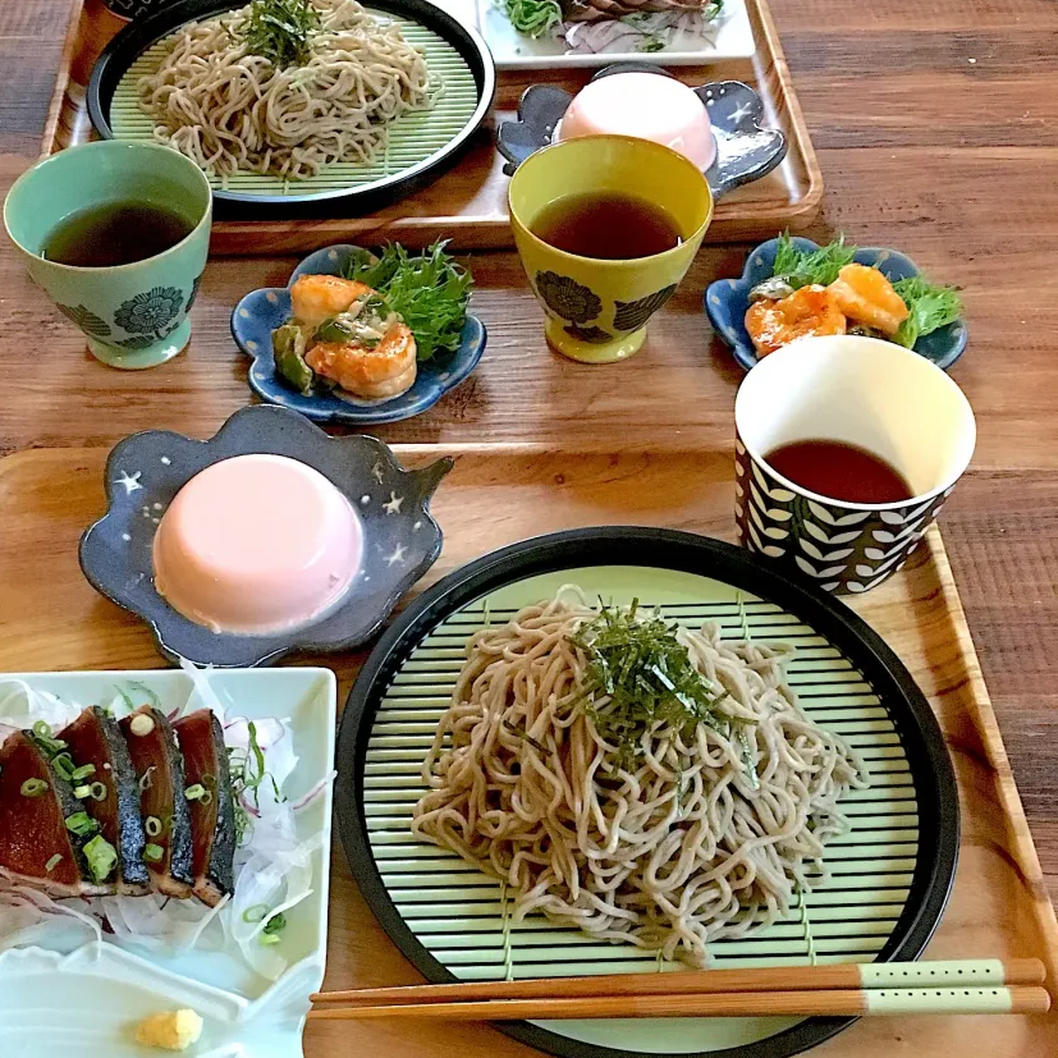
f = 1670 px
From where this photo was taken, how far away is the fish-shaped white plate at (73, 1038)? Relative to the camera, the fish-shaped white plate at (73, 1038) sits at a depth of 19.9 in.
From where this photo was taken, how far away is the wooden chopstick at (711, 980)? Relative to the camera, the wooden chopstick at (711, 980) sits at a depth of 19.7 in.
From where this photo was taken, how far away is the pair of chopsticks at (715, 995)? Relative to the camera, the pair of chopsticks at (715, 995) sits at a depth of 19.6 in.
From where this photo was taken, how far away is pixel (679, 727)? Relative to the camera, pixel (679, 727) sits at a depth of 21.5 in.
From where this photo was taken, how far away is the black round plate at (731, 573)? Relative to the camera, the black round plate at (731, 573) sits at a depth of 24.3 in.
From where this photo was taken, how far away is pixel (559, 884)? Relative to the camera, pixel (559, 884) sits at a depth of 21.3 in.
